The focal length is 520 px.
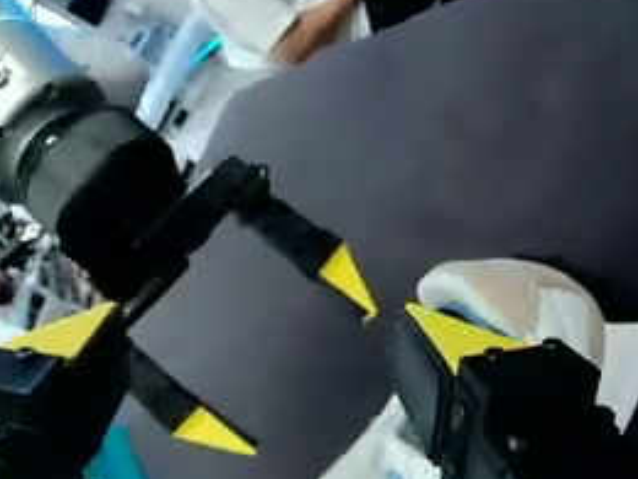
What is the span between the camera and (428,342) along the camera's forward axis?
0.10 m

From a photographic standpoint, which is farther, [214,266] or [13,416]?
[214,266]

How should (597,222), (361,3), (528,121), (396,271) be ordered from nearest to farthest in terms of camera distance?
1. (597,222)
2. (528,121)
3. (396,271)
4. (361,3)

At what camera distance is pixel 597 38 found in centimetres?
31.4

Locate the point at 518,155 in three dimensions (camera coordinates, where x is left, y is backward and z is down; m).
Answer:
(-0.144, -0.352, -0.054)

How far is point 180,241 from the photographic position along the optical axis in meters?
0.26

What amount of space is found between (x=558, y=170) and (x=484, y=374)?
0.899 feet

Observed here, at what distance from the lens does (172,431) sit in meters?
0.23

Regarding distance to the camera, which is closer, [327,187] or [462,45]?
[462,45]

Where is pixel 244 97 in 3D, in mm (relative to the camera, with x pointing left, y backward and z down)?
(148, -994, -280)

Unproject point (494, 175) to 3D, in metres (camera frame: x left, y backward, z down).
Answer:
(-0.129, -0.365, -0.042)

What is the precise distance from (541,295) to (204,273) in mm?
625

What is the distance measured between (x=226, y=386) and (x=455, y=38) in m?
0.43

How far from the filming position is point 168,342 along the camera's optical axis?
760 millimetres

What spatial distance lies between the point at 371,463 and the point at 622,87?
0.869 ft

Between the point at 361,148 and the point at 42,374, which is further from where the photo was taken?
the point at 361,148

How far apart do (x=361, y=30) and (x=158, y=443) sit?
1.02m

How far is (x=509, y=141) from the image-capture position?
0.36 meters

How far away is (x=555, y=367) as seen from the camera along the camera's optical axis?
0.273ft

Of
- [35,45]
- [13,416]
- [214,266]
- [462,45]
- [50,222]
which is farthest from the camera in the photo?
[214,266]

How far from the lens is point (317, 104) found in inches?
26.87

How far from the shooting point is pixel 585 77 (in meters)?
0.32

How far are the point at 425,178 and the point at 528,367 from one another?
0.36 meters
